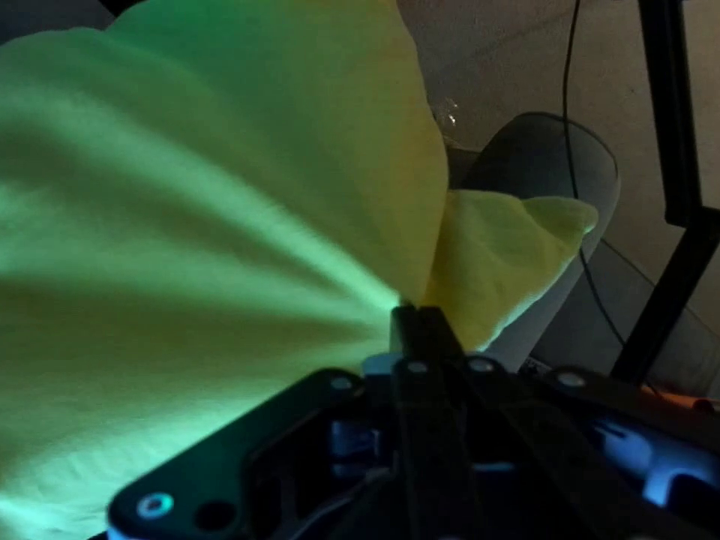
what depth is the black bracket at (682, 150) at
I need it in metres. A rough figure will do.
It's about 0.51 m away.
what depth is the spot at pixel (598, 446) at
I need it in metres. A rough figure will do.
It's about 0.11 m away.
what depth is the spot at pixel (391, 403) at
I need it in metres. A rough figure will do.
It's about 0.12 m away.
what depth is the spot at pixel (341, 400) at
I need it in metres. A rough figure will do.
It's about 0.11 m away.
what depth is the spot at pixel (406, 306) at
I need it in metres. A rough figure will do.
It's about 0.17 m away.
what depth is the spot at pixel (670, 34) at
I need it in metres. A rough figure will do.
It's about 0.45 m away.
